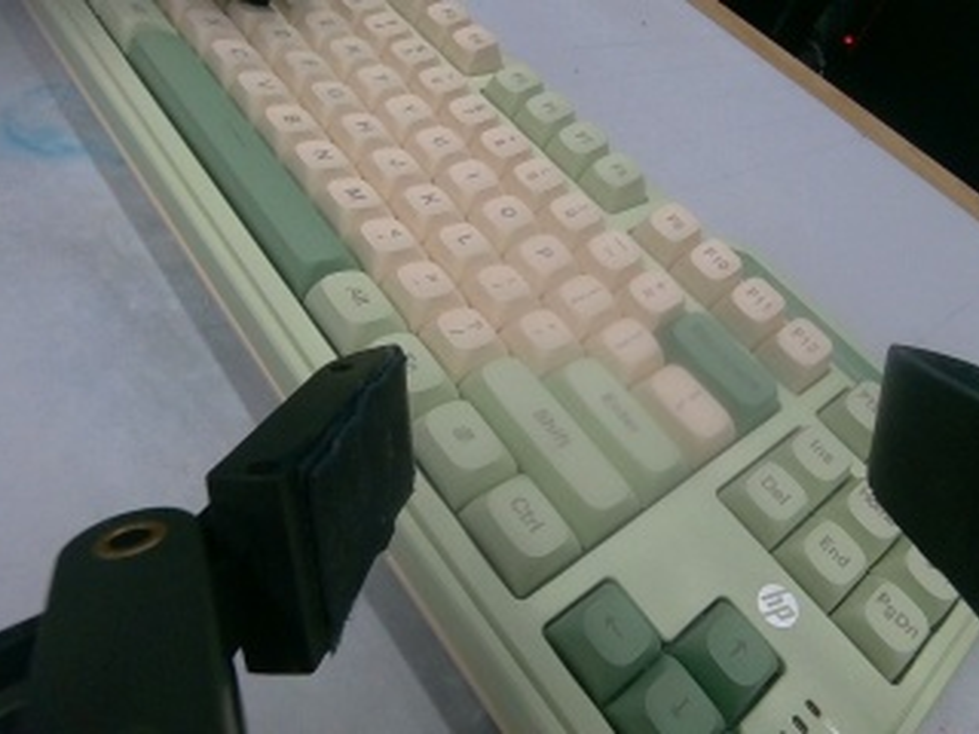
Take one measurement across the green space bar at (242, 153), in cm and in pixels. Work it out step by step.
Actual size ~ 1.8 cm
Opposite edges: (211, 177), (262, 138)
Apparent size = sqrt((262 - 211)**2 + (177 - 138)**2) = 64 px
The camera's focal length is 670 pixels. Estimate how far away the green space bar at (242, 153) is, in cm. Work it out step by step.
Distance from the camera = focal length * actual size / apparent size = 670 * 1.8 / 64 = 18.8 cm
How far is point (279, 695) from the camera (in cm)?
13.2
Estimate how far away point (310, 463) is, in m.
0.066
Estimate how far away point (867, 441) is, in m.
0.184
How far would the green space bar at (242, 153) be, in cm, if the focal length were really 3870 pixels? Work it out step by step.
Distance from the camera = focal length * actual size / apparent size = 3870 * 1.8 / 64 = 108.8 cm
